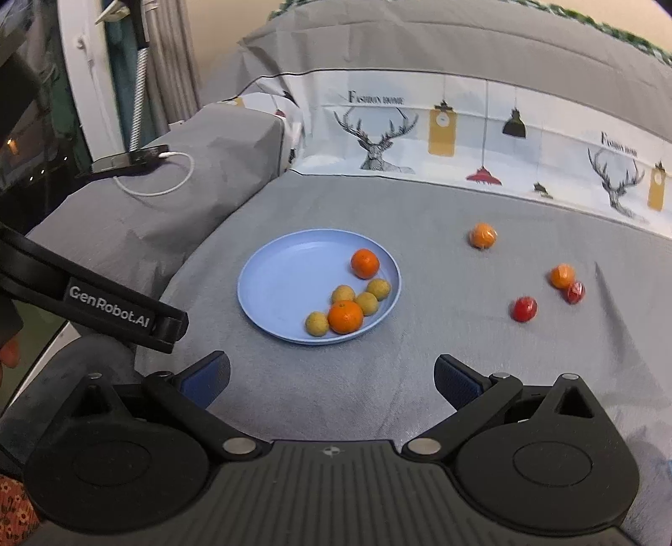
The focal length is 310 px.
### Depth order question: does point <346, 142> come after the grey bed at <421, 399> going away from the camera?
Yes

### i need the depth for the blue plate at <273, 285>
Measured from the camera, the blue plate at <273, 285> is 397 millimetres away.

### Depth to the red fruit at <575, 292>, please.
The photo places the red fruit at <575, 292> at a depth of 332 millimetres.

